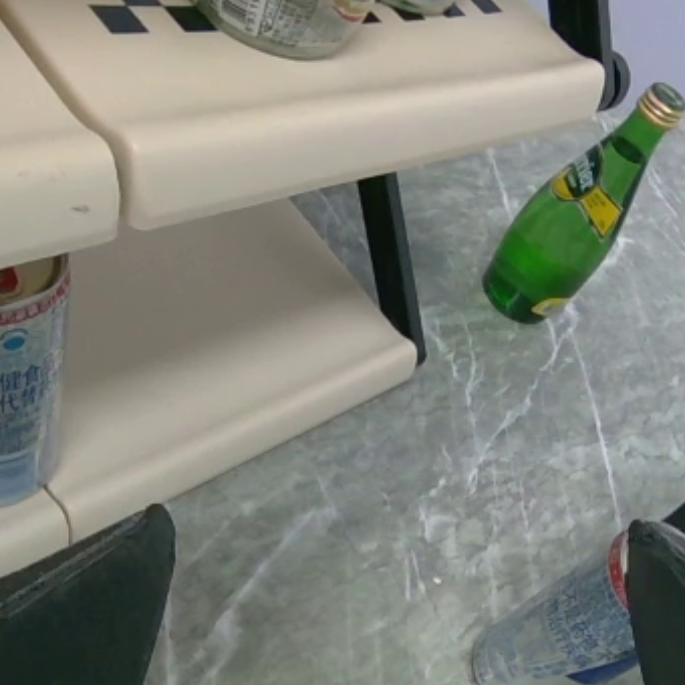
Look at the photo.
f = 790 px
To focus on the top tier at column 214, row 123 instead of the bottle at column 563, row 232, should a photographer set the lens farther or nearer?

nearer

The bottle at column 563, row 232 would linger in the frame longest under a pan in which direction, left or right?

right

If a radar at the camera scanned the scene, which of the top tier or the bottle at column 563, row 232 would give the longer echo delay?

the bottle

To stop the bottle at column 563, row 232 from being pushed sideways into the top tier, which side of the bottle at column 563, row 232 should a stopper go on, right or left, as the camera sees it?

left

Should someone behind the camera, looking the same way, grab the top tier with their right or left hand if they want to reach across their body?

right

